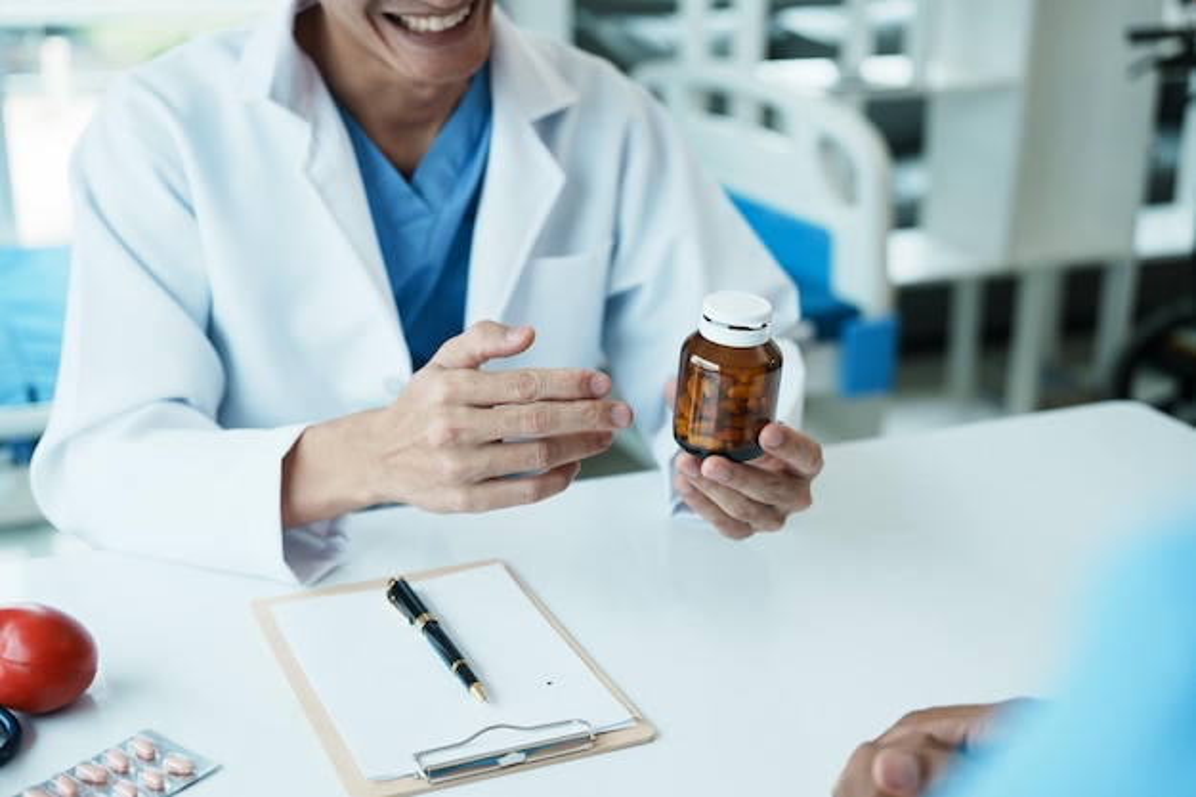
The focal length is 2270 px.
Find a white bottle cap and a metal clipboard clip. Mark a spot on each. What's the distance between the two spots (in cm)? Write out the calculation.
White bottle cap: at (736, 320), depth ~ 146.1 cm
Metal clipboard clip: at (505, 750), depth ~ 139.9 cm
Offset across the image ~ 30.5 cm
Depth offset = 146.1 - 139.9 = 6.2 cm
Distance = sqrt(offset across the image**2 + depth offset**2) = sqrt(30.5**2 + 6.2**2) = 31.1 cm
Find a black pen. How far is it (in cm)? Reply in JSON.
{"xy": [432, 633], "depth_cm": 152.2}
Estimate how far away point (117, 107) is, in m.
1.821
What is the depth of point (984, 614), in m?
1.597
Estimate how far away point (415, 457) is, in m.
1.588
